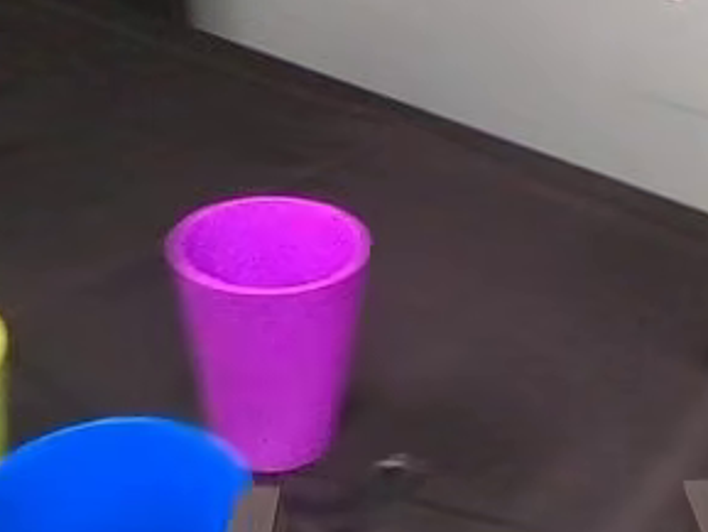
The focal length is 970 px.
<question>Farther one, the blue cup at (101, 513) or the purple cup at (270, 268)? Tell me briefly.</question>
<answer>The purple cup.</answer>
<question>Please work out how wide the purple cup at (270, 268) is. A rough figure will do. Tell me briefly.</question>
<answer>Around 5 cm across.</answer>
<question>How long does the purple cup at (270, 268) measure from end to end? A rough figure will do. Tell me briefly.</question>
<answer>It's about 10 cm long.</answer>
